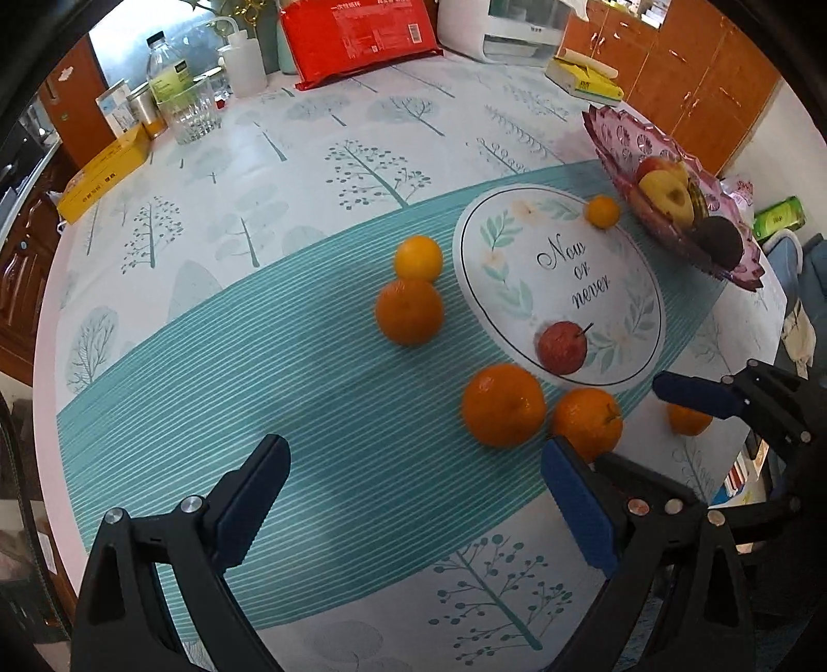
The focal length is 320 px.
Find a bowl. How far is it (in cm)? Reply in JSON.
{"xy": [624, 141], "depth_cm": 27.1}
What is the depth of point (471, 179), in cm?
26.0
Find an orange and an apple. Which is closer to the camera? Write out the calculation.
Orange: pixel (504, 402), depth ≈ 15.2 cm
Apple: pixel (561, 346), depth ≈ 17.7 cm
Compare the depths: 15.2 < 17.7
Closer to the camera: orange
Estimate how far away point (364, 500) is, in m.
0.164
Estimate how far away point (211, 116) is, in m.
0.295
